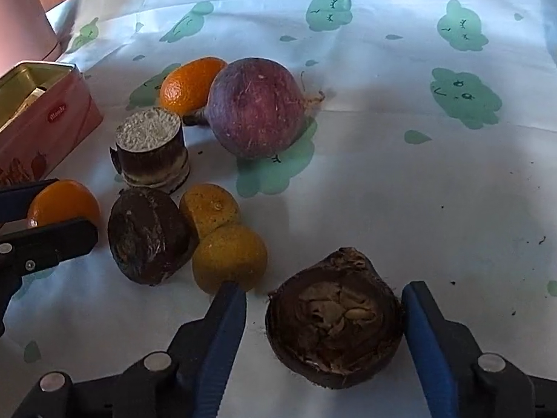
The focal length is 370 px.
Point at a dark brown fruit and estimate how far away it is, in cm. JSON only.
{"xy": [335, 330], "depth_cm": 10.1}
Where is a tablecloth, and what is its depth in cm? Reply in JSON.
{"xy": [499, 200], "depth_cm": 15.8}
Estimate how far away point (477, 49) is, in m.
0.261
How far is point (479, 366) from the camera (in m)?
0.071
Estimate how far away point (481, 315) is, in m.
0.123
